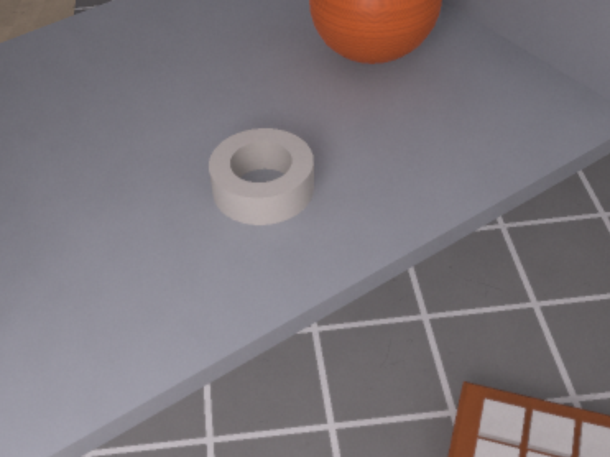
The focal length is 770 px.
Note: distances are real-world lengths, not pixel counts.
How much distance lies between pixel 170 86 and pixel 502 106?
198mm

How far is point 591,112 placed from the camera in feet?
1.484

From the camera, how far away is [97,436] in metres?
0.318

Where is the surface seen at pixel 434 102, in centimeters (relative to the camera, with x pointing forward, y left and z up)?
(46.3, -7.5, 7.3)

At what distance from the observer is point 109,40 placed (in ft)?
1.706

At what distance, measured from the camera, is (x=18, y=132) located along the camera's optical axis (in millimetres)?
455

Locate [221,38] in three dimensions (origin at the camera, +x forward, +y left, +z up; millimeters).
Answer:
(517, 56, 124)

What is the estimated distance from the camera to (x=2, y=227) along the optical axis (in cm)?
39.9

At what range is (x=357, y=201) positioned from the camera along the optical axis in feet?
1.334

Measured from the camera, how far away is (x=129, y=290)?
0.368 metres

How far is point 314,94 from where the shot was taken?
1.547 ft

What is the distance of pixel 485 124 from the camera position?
44.8 cm

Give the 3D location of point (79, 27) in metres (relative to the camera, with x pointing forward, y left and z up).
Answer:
(0.533, 0.154, 0.138)

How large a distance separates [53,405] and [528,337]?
0.706 feet
